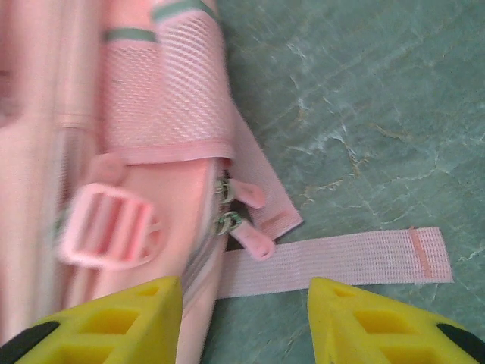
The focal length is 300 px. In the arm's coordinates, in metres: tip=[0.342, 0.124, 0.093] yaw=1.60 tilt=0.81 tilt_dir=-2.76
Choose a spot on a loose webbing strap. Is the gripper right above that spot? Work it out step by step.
Loose webbing strap: pixel (341, 261)
Where the gripper would land: (293, 282)
Offset right in the image ≈ 0.025 m
Offset up in the image ≈ 0.010 m
Image right, in the arm's axes = (cos(yaw), sin(yaw)) = (cos(1.60), sin(1.60)) = (-0.029, 1.000)
Image up, in the arm's axes = (-sin(yaw), cos(yaw)) = (-1.000, -0.029)
Move = offset right · image right + offset up · image up = 0.025 · (-0.029, 1.000) + 0.010 · (-1.000, -0.029) = (-0.011, 0.025) m
New position = tip + move = (0.342, 0.124) + (-0.011, 0.025) = (0.331, 0.149) m
Distance to move = √((-0.011)² + 0.025²) = 0.027 m
Lined up (within 0.02 m)? 0.027 ≥ 0.02, so no
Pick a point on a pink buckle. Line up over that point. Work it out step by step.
Pink buckle: pixel (109, 227)
Where the gripper would land: (293, 282)
Offset right in the image ≈ -0.064 m
Offset up in the image ≈ 0.024 m
Image right, in the arm's axes = (cos(yaw), sin(yaw)) = (cos(1.60), sin(1.60)) = (-0.029, 1.000)
Image up, in the arm's axes = (-sin(yaw), cos(yaw)) = (-1.000, -0.029)
Move = offset right · image right + offset up · image up = -0.064 · (-0.029, 1.000) + 0.024 · (-1.000, -0.029) = (-0.022, -0.065) m
New position = tip + move = (0.342, 0.124) + (-0.022, -0.065) = (0.320, 0.059) m
Distance to move = √((-0.022)² + (-0.065)²) = 0.069 m
Already lined up (within 0.02 m)? 0.069 ≥ 0.02, so no
